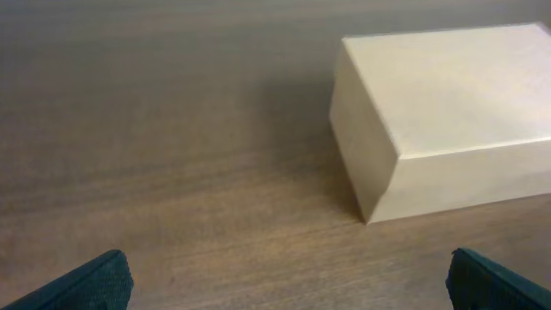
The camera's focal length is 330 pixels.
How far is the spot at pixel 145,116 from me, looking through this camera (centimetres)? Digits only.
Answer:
36.4
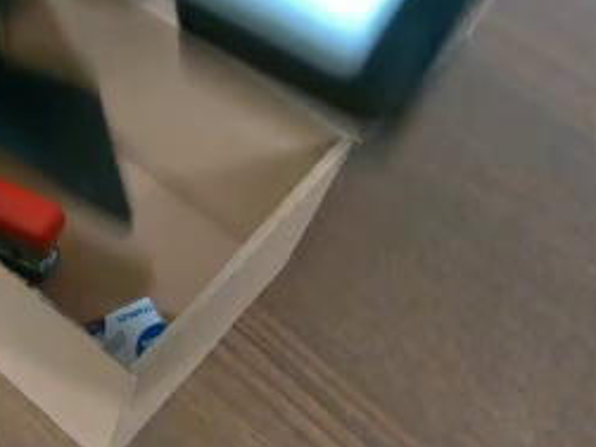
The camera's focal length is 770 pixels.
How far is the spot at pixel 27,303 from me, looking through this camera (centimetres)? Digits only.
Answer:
25.0
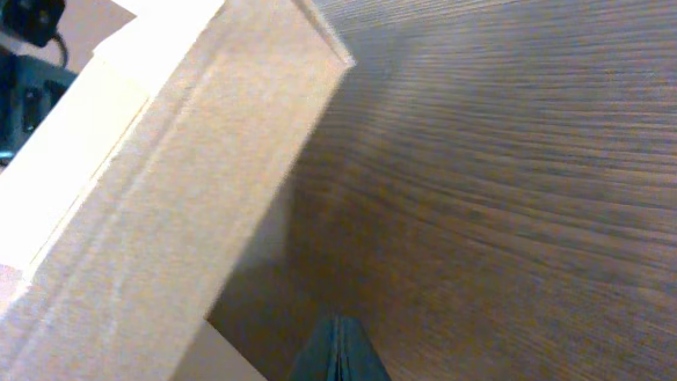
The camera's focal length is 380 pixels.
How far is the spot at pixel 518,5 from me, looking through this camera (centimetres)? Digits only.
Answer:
16.3
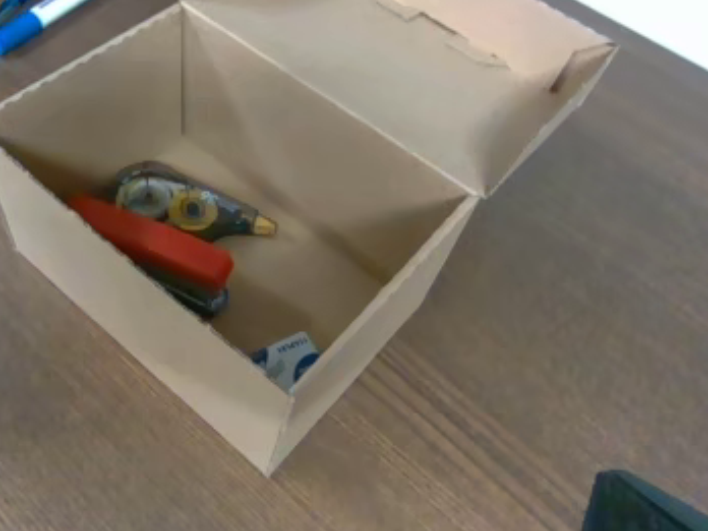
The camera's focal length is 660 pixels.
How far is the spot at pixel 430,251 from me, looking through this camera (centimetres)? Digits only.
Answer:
28.4
